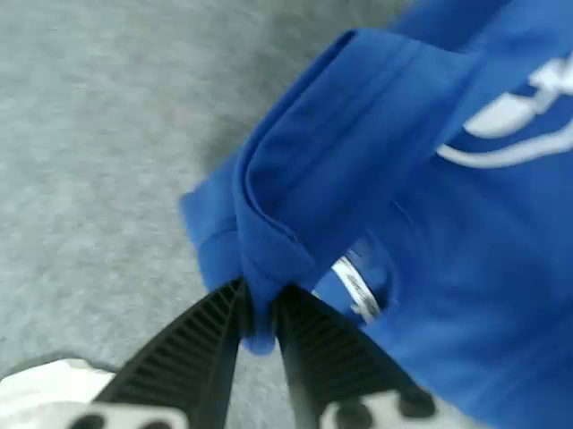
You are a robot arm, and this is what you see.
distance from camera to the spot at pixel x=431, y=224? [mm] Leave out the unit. 198
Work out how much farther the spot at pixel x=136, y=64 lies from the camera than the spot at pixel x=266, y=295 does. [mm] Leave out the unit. 116
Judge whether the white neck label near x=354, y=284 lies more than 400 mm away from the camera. no
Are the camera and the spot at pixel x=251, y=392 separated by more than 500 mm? no
